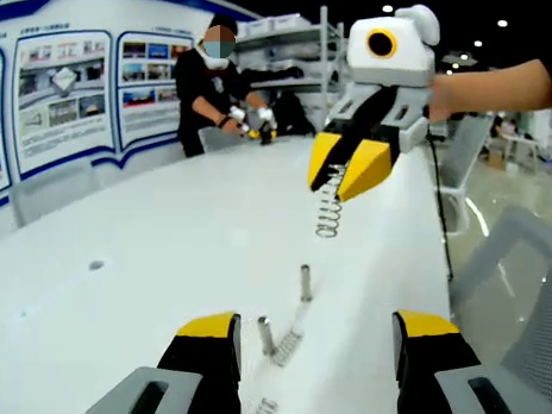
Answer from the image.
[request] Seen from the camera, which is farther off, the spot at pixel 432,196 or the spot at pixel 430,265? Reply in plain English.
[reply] Comparing the spot at pixel 430,265 and the spot at pixel 432,196, the more distant object is the spot at pixel 432,196.
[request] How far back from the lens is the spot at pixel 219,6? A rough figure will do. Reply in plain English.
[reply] In this image, the depth of the spot at pixel 219,6 is roughly 2.36 m.
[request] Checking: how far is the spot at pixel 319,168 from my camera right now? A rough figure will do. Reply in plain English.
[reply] In camera coordinates, the spot at pixel 319,168 has a depth of 0.17 m.
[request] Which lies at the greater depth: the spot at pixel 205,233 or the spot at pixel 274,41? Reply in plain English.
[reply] Between the spot at pixel 205,233 and the spot at pixel 274,41, the greater distance from the camera belongs to the spot at pixel 274,41.
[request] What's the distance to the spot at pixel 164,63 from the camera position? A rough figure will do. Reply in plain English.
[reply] The distance from the camera to the spot at pixel 164,63 comes out to 2.07 m.
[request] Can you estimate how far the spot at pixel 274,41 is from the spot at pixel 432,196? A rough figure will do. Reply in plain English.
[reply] The estimated distance from the spot at pixel 274,41 to the spot at pixel 432,196 is 2.57 m.
